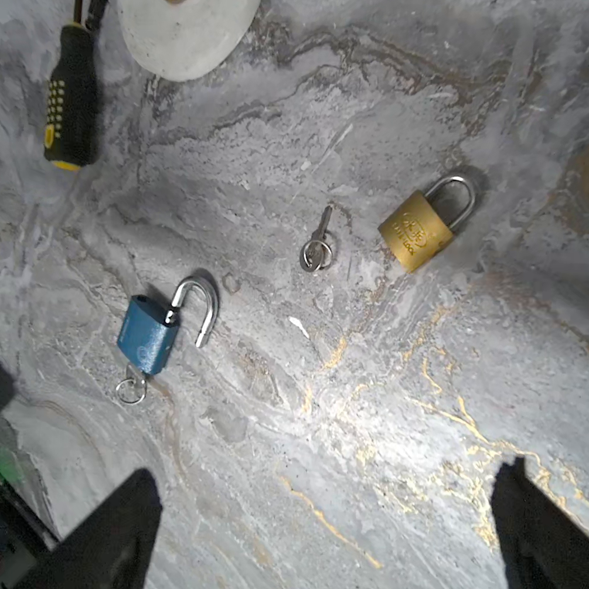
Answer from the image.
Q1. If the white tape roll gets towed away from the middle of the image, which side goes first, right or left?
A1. Left

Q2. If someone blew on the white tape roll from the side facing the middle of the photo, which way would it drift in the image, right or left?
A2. Left

